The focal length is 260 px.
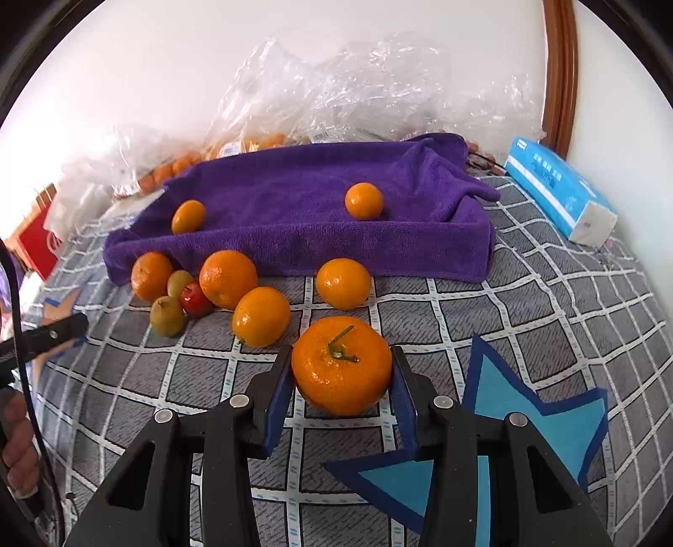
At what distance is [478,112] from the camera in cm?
31.7

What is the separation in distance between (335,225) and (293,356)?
0.093 m

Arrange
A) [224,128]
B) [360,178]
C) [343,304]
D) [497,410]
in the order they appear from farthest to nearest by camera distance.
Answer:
1. [224,128]
2. [360,178]
3. [343,304]
4. [497,410]

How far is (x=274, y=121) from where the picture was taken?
355 mm

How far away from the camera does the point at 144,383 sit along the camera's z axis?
122 mm

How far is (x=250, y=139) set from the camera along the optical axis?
0.350 m

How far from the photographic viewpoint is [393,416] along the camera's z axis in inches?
4.39

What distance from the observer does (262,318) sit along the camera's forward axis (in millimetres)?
133

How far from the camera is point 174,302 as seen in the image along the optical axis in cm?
15.0

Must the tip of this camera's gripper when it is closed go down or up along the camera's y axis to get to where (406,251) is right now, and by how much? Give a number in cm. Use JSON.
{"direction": "up", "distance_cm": 5.9}

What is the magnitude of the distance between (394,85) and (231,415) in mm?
369

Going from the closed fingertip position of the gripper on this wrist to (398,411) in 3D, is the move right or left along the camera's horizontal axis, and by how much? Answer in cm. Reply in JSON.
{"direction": "right", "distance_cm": 2.0}

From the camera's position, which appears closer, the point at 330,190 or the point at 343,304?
the point at 343,304

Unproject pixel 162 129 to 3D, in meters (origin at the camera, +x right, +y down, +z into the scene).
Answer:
(-0.400, -0.352, 0.394)

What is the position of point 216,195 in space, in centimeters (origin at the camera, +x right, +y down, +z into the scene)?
(-15.9, -11.6, 28.9)

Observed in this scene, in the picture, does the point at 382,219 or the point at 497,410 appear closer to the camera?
the point at 497,410

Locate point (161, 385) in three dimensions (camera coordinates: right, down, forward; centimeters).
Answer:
(-11.0, 6.0, 12.2)

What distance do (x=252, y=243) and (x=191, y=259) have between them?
57 millimetres

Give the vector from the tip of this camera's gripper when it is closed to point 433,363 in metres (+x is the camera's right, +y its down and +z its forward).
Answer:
(0.049, 0.005, 0.002)

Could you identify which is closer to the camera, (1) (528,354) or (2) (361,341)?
(2) (361,341)

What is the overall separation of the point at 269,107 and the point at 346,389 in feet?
1.431

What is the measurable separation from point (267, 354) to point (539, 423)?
0.159 metres

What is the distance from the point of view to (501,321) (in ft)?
0.461

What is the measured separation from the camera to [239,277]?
0.151 m

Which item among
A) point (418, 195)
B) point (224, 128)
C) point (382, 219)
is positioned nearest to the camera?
point (382, 219)

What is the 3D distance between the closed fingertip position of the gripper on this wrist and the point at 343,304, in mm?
34

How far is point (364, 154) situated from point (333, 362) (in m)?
0.291
